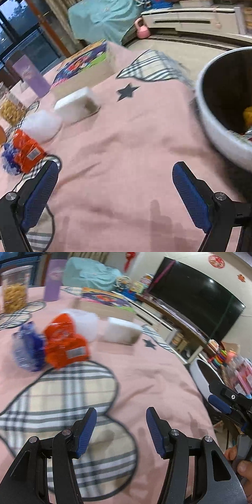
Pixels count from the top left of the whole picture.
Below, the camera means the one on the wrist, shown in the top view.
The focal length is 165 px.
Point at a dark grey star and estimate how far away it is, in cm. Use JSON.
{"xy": [127, 91], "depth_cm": 30.7}
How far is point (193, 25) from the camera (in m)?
1.159
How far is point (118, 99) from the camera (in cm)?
30.6
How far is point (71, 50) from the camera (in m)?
2.636
